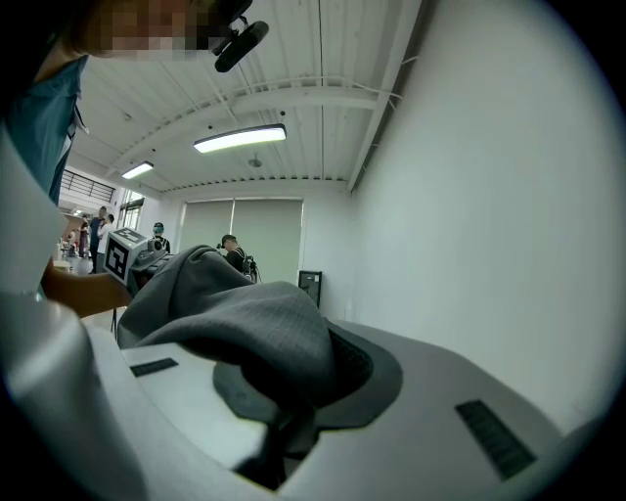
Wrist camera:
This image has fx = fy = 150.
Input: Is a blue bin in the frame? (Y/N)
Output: N.
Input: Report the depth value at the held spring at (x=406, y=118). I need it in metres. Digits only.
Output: Can't see any held spring.
Input: Checking: how far is the tube light at (x=241, y=140) from my camera right now, in metres? Digits only.
Output: 1.35
